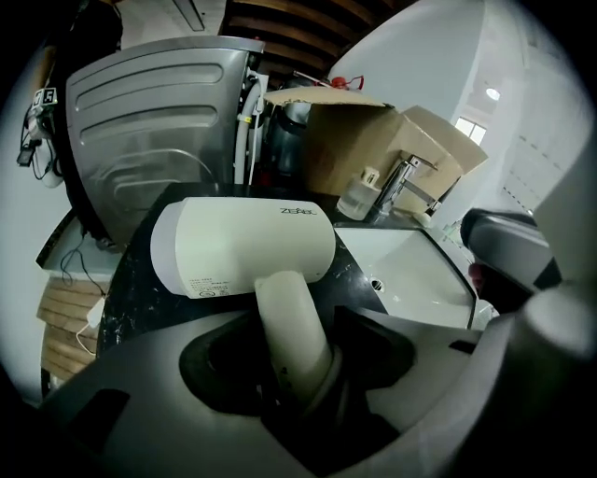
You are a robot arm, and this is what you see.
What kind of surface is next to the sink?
A dark, shiny countertop
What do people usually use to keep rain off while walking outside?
An umbrella
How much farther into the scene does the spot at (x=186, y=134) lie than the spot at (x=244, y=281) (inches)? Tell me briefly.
I'd say 5.5 in.
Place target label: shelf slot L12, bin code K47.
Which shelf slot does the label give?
The label gives shelf slot L12.
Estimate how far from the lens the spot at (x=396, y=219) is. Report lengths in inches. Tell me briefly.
14.8 in, roughly.
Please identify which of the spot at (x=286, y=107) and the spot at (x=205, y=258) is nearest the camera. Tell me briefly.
I'd say the spot at (x=205, y=258).
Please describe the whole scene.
A gripper is at a pale hair dryer above a dark counter with a white sink and a metal faucet. An open cardboard box and a clear bottle are behind the sink. A large grey metal appliance panel stands to the left, and there are cables near the floor.
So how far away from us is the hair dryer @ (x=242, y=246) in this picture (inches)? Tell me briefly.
Approximately 3.0 in.
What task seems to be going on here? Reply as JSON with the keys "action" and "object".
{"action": "holding or moving", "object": "hair dryer"}
